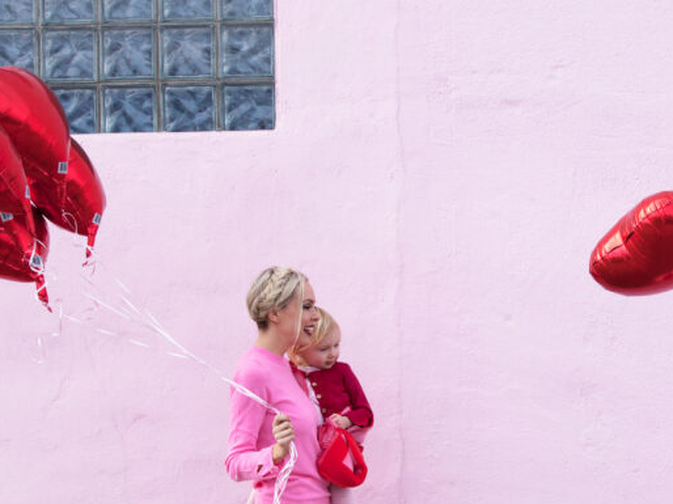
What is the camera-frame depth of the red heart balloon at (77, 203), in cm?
364.8
